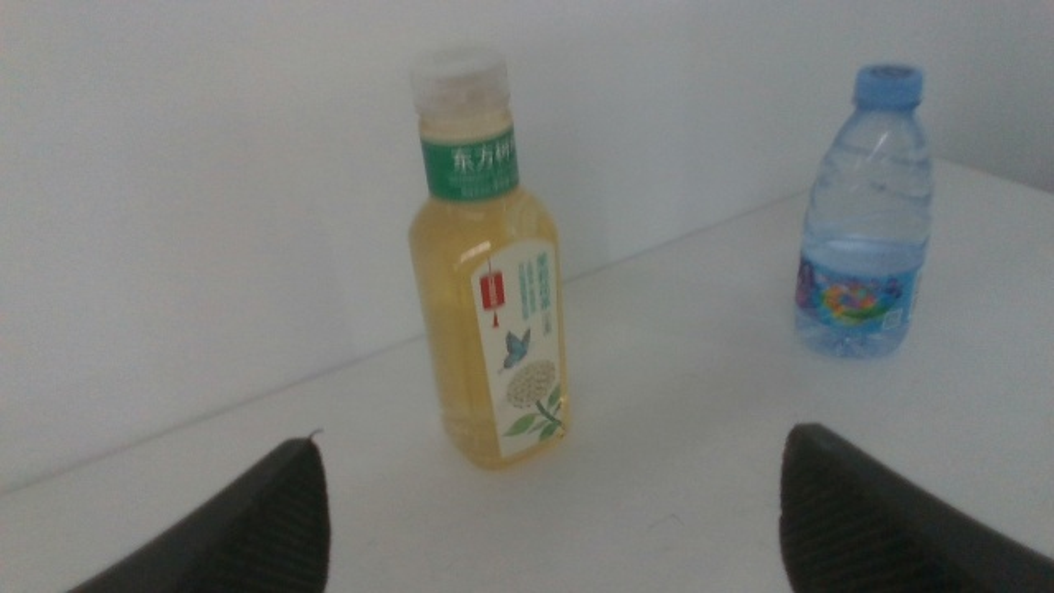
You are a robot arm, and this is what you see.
Q1. Suppose the bottle at (865,238) is to be moved into the cap at (470,89)'s column of the photo. Is the needed shift toward the right?
A1. No

Q2. If a push sent the bottle at (865,238) sliding toward the cap at (470,89), which direction would it head from the camera's viewpoint, left or right?
A2. Left

Q3. Scrolling through this picture from its upper end, which of the cap at (470,89) or the bottle at (865,238) do you come across first?
A3. The cap

Q4. If the photo were a map with north at the top, would the bottle at (865,238) be south of the cap at (470,89)?
A4. Yes

